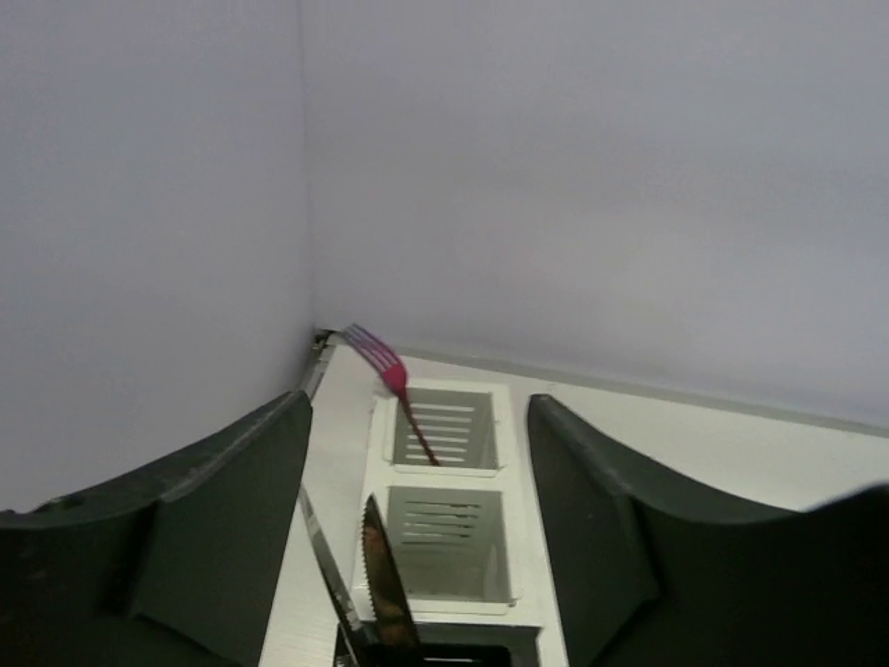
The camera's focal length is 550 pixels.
### To extend this photo's scene beyond the white caddy at <516, 480>, continuing away from the gripper, should I add canvas on the right or left edge?
right

### Sweeping upward from the bottom border of the picture, would the pink fork at <395, 375> be reached after the white caddy at <516, 480>?
yes

